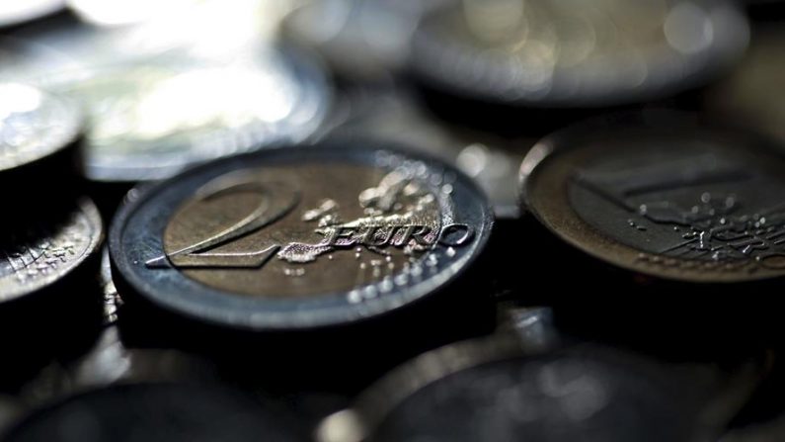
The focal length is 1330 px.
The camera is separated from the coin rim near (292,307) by 3 inches.
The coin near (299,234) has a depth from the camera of 4 inches.
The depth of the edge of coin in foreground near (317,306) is 3 inches.
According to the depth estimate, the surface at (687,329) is 4 inches from the camera.
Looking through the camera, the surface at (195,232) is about 4 inches away.
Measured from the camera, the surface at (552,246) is 4 inches away.
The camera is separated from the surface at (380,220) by 4 inches.
